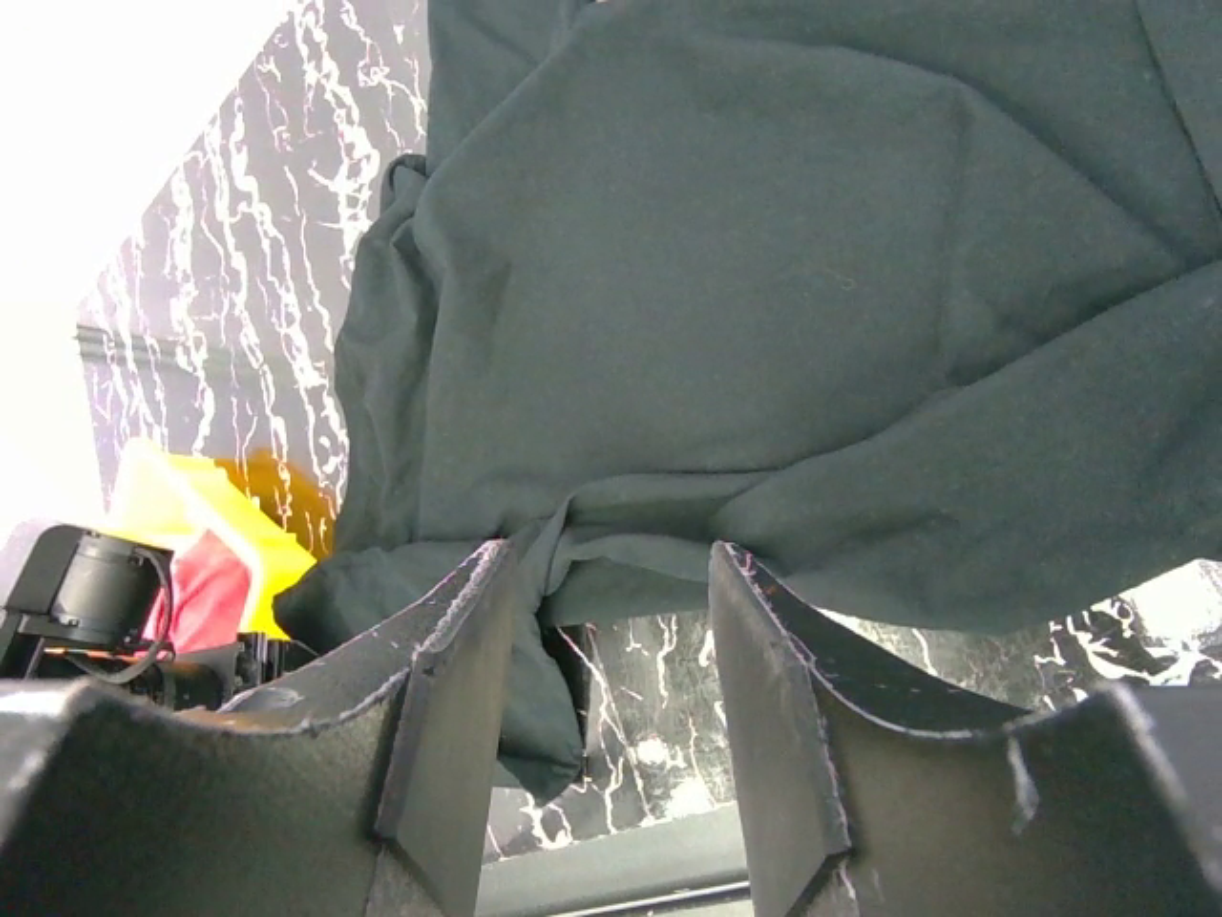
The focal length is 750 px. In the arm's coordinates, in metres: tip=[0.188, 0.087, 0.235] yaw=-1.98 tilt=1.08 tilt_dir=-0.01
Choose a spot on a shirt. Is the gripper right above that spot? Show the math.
Shirt: pixel (764, 249)
Where the gripper would land: (907, 540)
Offset right in the image ≈ -0.066 m
Offset up in the image ≈ 0.146 m
Image right, in the arm's axes = (cos(yaw), sin(yaw)) = (cos(-1.98), sin(-1.98)) = (-0.398, -0.917)
Image up, in the arm's axes = (-sin(yaw), cos(yaw)) = (0.917, -0.398)
Move = offset right × image right + offset up × image up = -0.066 × (-0.398, -0.917) + 0.146 × (0.917, -0.398) = (0.160, 0.002) m
Goal = tip + move = (0.188, 0.087) + (0.160, 0.002) = (0.348, 0.089) m
Length of the move = √(0.160² + 0.002²) = 0.160 m
Lined up (within 0.02 m)? 0.160 ≥ 0.02, so no
